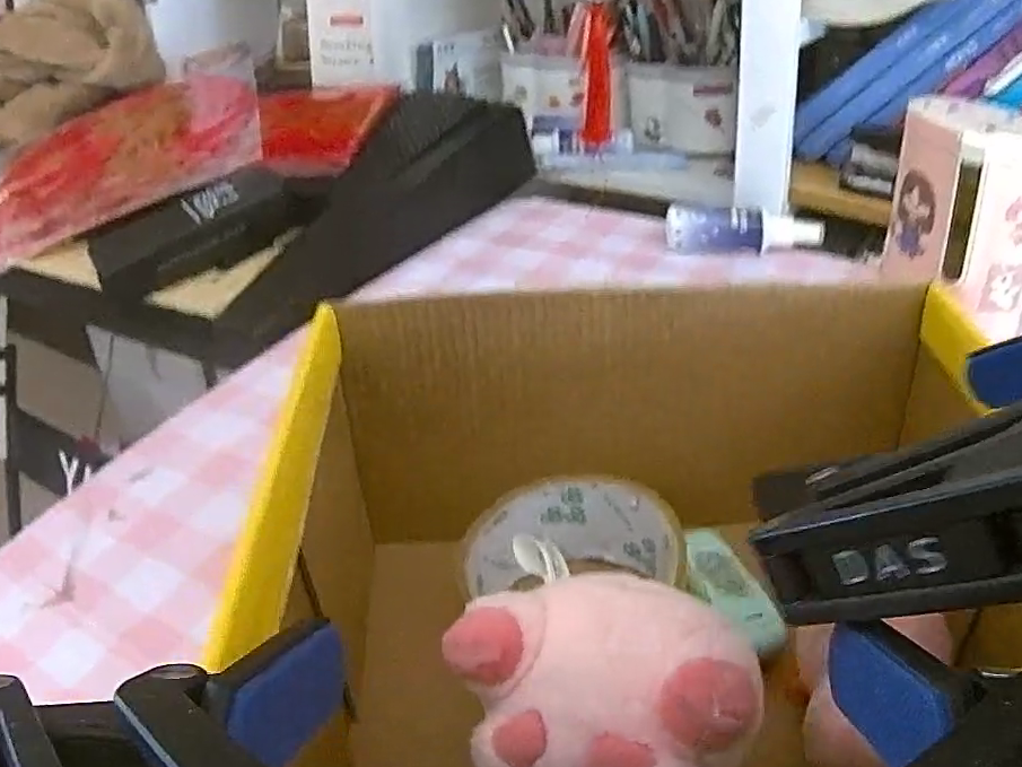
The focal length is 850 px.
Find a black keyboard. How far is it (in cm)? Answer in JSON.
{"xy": [361, 184], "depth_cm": 61.8}
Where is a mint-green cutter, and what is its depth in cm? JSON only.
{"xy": [728, 580], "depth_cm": 31.0}
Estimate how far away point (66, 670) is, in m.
0.290
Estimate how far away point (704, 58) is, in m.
0.766
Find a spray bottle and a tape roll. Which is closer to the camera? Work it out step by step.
Spray bottle: pixel (728, 229), depth ≈ 59.4 cm
Tape roll: pixel (576, 534), depth ≈ 33.6 cm
Comparison: 33.6 < 59.4
Closer: tape roll
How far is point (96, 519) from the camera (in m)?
0.366
